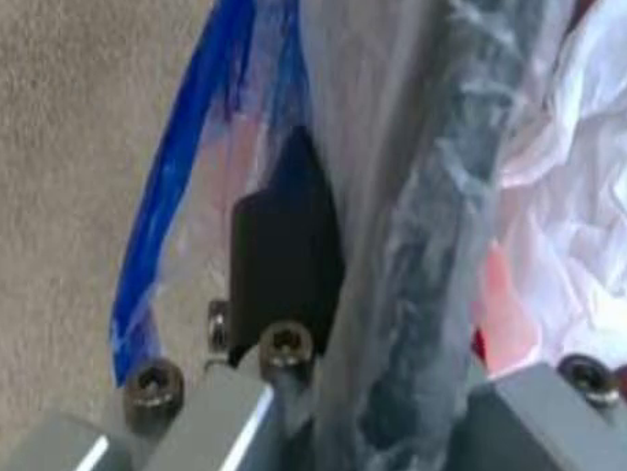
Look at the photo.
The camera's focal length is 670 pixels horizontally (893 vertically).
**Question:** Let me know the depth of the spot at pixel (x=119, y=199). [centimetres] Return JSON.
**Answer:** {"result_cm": 40.9}

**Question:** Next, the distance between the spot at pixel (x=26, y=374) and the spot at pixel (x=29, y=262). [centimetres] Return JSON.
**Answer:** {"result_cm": 5.1}

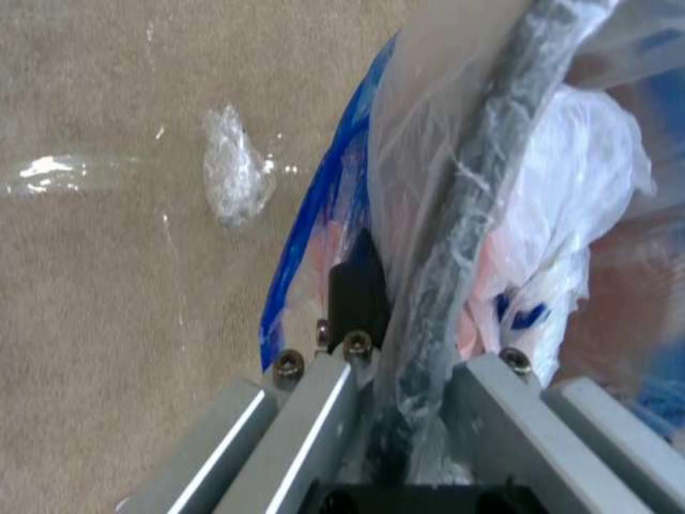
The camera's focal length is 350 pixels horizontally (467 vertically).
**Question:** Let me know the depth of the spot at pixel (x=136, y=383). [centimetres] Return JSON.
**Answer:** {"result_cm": 42.9}

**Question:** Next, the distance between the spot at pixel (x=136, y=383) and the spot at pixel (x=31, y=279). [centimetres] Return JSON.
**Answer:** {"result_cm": 14.6}

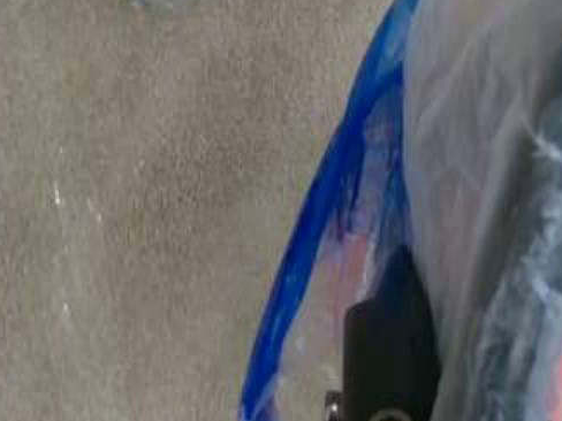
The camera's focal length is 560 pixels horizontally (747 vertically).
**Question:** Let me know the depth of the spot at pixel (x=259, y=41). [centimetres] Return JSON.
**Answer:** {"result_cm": 42.5}

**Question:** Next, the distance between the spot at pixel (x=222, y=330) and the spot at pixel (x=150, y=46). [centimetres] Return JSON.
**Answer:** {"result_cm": 15.5}

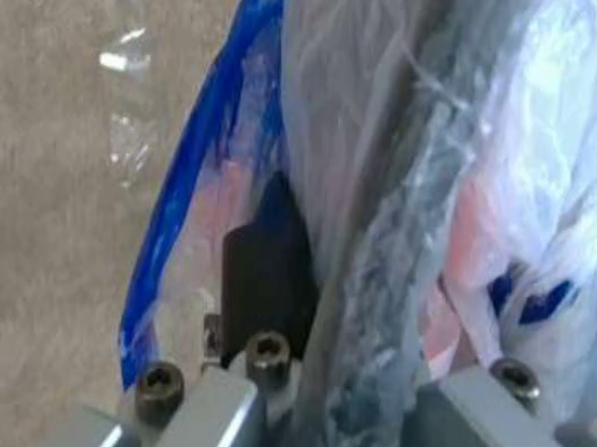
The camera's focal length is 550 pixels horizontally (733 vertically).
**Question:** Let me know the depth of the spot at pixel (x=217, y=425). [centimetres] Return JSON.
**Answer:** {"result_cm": 8.5}

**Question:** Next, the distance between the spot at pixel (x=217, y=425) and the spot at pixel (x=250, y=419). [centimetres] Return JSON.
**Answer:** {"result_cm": 0.6}

